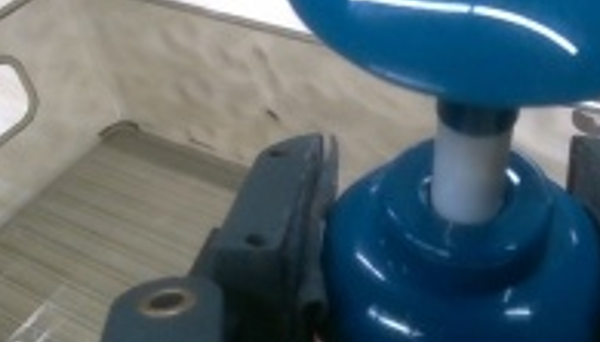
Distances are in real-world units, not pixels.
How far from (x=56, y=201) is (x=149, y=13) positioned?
9.0 centimetres

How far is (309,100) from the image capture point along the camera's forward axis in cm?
24.9

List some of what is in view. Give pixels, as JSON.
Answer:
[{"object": "pump bottle", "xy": [456, 297]}]

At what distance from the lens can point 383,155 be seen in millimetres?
245

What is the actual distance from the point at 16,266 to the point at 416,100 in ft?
0.543

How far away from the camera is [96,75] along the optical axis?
298 millimetres

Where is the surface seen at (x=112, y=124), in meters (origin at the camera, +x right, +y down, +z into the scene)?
(-0.084, -0.021, 0.316)

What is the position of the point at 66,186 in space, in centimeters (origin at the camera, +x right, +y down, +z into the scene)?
(-9.8, 0.6, 29.9)

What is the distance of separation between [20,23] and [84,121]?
0.053 metres

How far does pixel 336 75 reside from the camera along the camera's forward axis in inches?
9.17

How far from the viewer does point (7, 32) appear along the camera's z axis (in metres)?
0.264

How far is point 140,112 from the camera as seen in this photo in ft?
1.018

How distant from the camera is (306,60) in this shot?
0.236m

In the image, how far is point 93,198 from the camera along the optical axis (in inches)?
11.52
